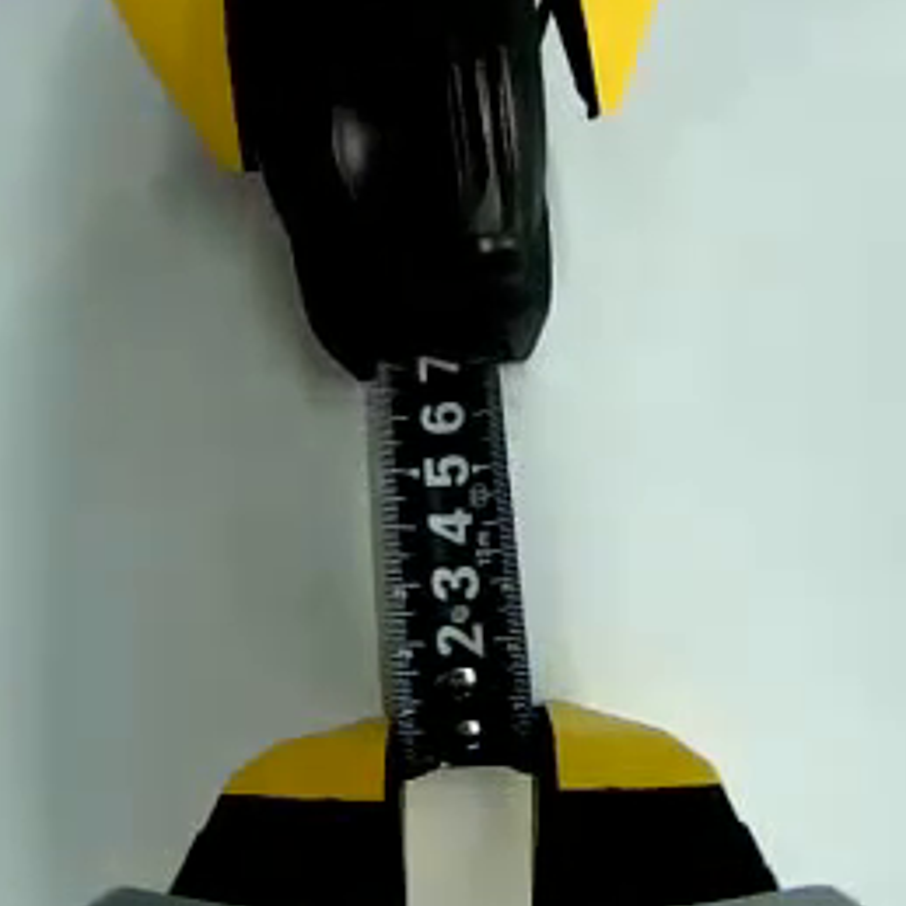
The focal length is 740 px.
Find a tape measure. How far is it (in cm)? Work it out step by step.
Position in the image: (456, 652)
Edges: (380, 570), (516, 557)
Size in pixels = sqrt((516 - 380)^2 + (570 - 557)^2) = 137 px
Actual size ≈ 2.3 cm
Depth = focal length * actual size / size in pixels = 740 * 2.3 / 137 = 12.4 cm
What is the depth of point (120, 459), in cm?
14.8
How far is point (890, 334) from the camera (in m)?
0.14
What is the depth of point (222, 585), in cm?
13.7
